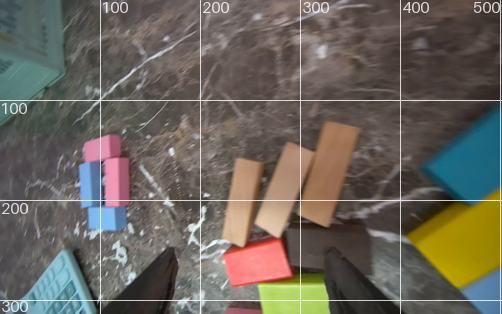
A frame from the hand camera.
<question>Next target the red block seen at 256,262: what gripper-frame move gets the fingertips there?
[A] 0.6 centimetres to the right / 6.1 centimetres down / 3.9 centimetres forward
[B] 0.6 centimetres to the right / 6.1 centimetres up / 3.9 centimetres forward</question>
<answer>A</answer>
